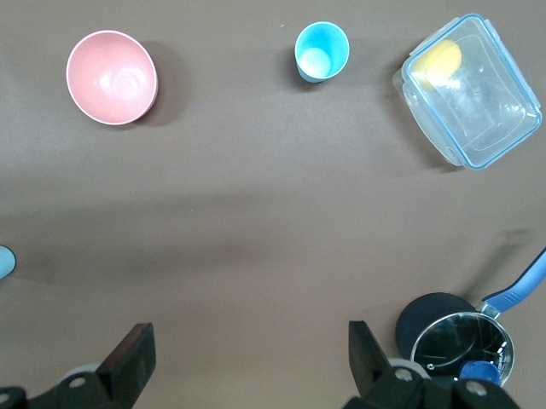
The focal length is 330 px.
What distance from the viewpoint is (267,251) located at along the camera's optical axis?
0.588m

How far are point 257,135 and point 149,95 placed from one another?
0.181 meters

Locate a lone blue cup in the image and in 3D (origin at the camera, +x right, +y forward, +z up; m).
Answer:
(322, 51), at (0.075, 0.523, 0.246)

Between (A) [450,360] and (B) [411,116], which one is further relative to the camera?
(A) [450,360]

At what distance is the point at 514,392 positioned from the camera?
0.638 meters

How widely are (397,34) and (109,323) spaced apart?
28.08 inches

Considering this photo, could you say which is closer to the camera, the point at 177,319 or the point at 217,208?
the point at 217,208

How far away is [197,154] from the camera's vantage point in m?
0.557

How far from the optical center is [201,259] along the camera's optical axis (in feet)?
1.937

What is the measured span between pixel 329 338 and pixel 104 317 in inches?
16.67

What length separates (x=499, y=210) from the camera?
57.5 centimetres

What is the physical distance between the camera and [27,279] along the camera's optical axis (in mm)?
597

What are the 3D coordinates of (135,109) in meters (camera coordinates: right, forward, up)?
(-0.226, 0.531, 0.156)

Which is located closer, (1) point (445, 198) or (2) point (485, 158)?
(2) point (485, 158)

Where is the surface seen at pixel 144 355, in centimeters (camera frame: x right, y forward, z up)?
(-5.5, 13.8, -6.3)

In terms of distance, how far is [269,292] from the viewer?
60.2cm

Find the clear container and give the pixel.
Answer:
[469,89]

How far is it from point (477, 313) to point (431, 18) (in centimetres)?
47.3

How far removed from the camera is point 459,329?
22.95 inches
